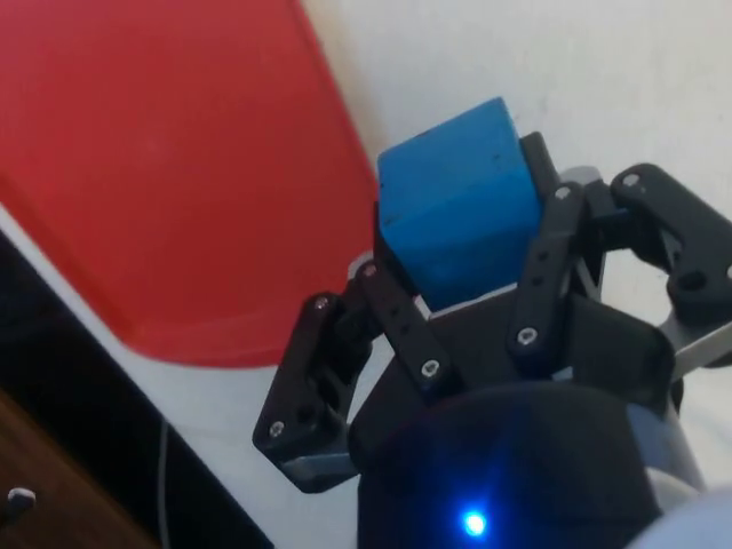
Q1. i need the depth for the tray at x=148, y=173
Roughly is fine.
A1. 0.47 m.

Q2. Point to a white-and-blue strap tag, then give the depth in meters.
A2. I don't see the white-and-blue strap tag anywhere in the frame.

